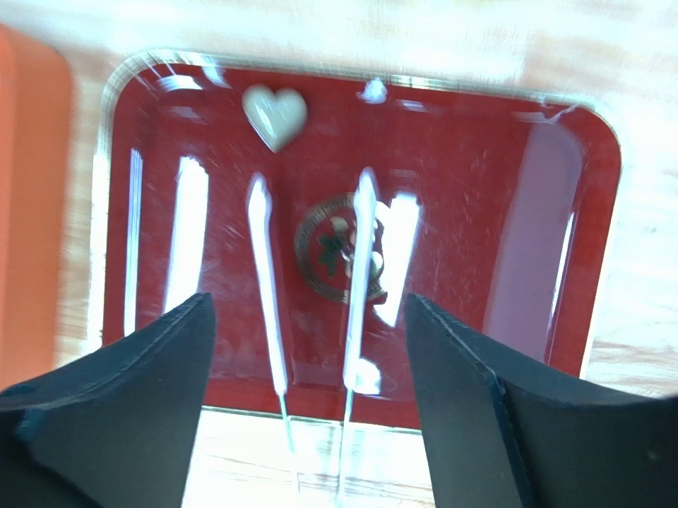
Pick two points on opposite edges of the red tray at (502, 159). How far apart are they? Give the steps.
True span ≈ 25.2 cm
Edges: (108, 219), (598, 273)
Span in pixels = √((598 - 108)² + (273 - 219)²) = 493 px
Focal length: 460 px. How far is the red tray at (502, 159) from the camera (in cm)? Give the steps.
Distance from the camera = focal length · true span / span in pixels = 460 · 25.2 / 493 = 23.5 cm
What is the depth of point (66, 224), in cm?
22.9
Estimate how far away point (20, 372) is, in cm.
20.5
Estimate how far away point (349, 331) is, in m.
0.237
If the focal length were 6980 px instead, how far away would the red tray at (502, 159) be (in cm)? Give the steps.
Distance from the camera = focal length · true span / span in pixels = 6980 · 25.2 / 493 = 356.8 cm
